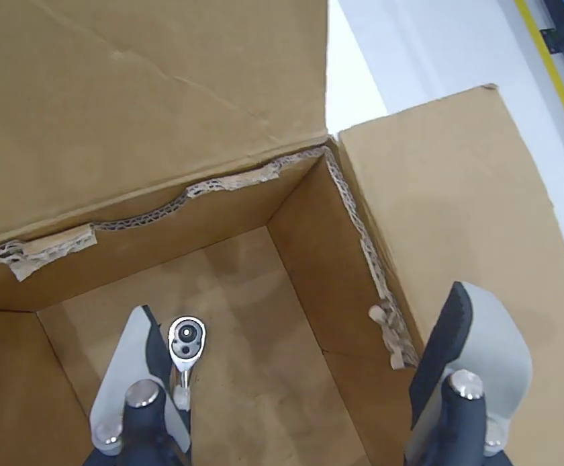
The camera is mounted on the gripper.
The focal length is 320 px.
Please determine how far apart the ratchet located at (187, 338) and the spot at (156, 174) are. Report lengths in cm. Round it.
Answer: Around 16 cm.
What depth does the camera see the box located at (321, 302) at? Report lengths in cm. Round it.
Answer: Around 28 cm.
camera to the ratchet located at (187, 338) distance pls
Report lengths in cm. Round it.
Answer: Around 28 cm.
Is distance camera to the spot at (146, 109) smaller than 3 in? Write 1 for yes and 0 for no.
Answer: 0
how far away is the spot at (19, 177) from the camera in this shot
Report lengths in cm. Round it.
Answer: Around 14 cm.
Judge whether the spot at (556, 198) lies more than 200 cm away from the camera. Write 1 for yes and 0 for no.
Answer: 0
